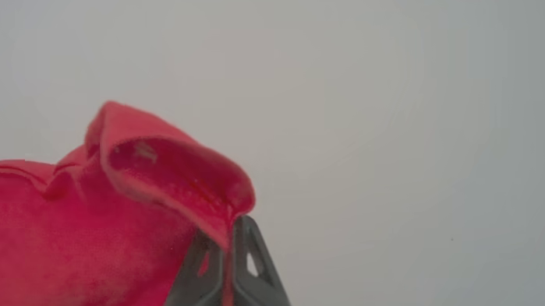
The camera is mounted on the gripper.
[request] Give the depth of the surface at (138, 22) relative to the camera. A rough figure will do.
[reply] About 0.40 m.
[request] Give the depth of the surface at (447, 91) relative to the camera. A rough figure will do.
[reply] About 0.38 m.
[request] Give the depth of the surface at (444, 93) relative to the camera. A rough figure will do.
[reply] About 0.38 m.
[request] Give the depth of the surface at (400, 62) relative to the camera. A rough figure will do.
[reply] About 0.38 m.
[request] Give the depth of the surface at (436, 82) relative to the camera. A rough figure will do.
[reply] About 0.38 m.
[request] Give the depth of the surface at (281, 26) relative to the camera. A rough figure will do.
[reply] About 0.39 m.
